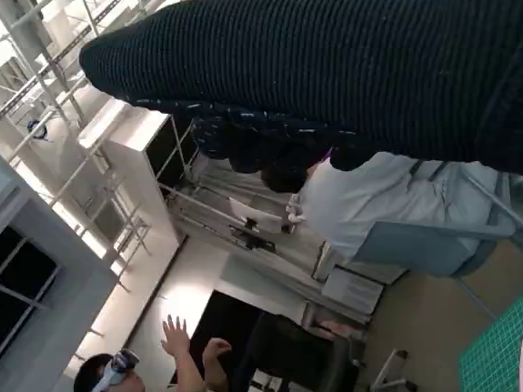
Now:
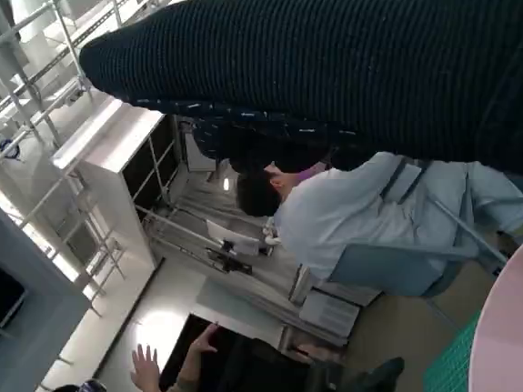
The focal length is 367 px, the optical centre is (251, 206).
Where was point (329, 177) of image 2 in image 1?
hidden
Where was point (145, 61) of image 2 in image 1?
on the gripper
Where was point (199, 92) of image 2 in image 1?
on the gripper
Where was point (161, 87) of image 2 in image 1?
on the gripper
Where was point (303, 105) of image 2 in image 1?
on the gripper
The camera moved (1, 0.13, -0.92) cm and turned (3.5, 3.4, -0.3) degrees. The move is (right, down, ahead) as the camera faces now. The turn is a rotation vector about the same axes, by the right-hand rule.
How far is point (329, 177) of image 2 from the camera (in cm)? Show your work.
Match in image 1: hidden, so can't triangulate
Estimated depth ≈ 105.1 cm
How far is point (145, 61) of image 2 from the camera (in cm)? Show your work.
Match in image 1: it moves with the camera, so can't triangulate
Estimated depth ≈ 7.9 cm
